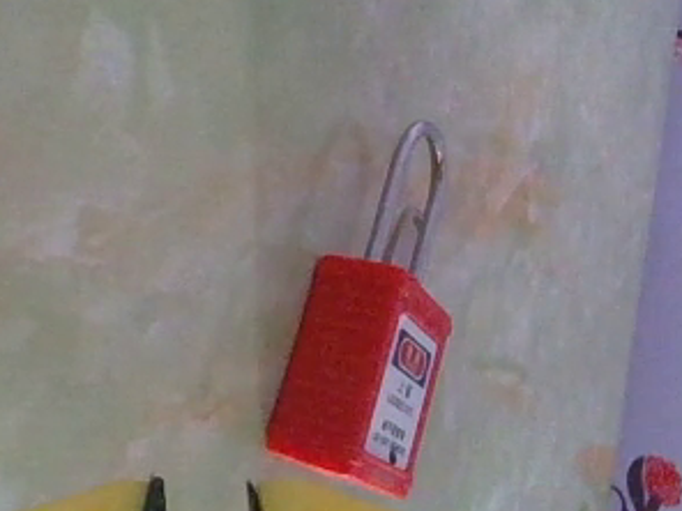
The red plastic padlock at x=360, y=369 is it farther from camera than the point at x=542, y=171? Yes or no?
no
